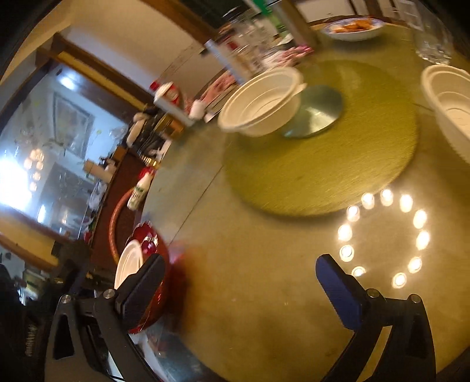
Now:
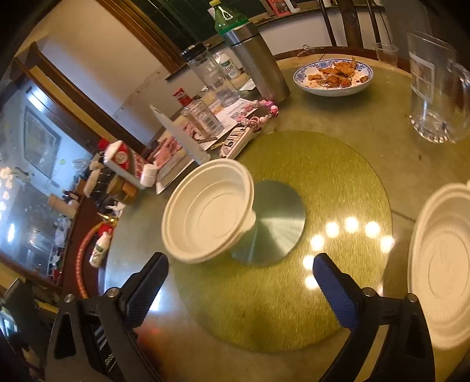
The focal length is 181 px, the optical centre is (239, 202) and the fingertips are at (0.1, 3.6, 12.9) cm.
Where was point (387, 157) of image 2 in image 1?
[404, 75]
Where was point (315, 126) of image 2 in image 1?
[344, 58]
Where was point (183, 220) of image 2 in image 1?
[240, 114]
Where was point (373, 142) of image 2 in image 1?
[391, 67]
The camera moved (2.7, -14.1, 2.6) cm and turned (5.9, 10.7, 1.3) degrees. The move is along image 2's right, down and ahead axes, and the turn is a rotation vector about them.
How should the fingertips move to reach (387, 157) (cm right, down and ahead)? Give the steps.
In image 1: (404, 75)
Lens distortion: too large to triangulate
Depth ≈ 19.3 cm
Right of the camera ≈ 21.6 cm
Down from the camera ≈ -6.5 cm
Offset = (right, down, depth) − fingertips = (21.6, -6.5, 19.3) − (0.1, 3.6, 12.9) = (21.5, -10.1, 6.4) cm
If I closed now, would that point be between the fingertips? no
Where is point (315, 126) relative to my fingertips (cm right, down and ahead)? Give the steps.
In image 1: (344, 58)
Lens distortion: too large to triangulate
Depth ≈ 28.0 cm
Right of the camera ≈ 13.5 cm
Down from the camera ≈ -13.5 cm
Offset = (right, down, depth) − fingertips = (13.5, -13.5, 28.0) − (0.1, 3.6, 12.9) = (13.4, -17.1, 15.1) cm
If I closed now, would that point be between the fingertips? no
